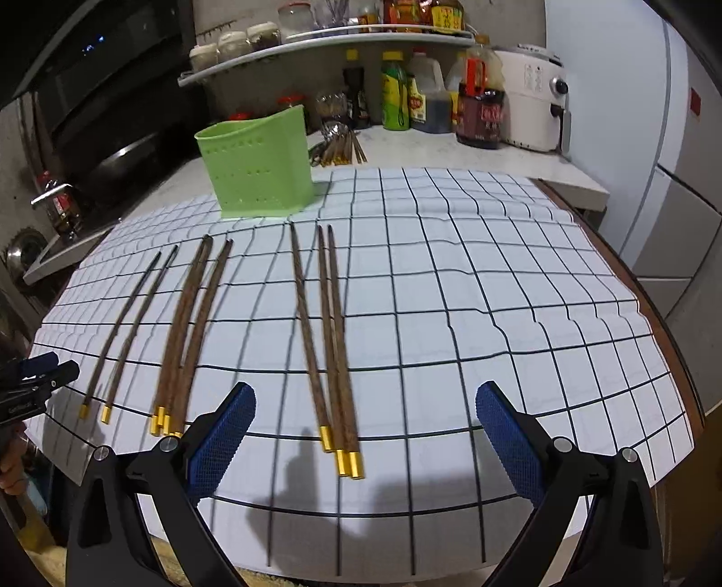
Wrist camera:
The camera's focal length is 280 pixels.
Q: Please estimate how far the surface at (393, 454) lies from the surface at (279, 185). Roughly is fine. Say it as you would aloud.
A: Thirty-one centimetres
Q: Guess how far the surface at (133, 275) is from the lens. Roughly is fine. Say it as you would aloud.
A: Twenty-nine centimetres
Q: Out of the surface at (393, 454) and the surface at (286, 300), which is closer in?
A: The surface at (393, 454)
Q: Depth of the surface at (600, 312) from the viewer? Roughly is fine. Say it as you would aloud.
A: Twenty centimetres
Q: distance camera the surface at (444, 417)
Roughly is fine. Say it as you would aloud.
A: Sixteen centimetres
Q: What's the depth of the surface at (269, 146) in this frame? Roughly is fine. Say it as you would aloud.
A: Twenty-seven centimetres
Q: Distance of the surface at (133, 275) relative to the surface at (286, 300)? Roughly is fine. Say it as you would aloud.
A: Twenty-seven centimetres
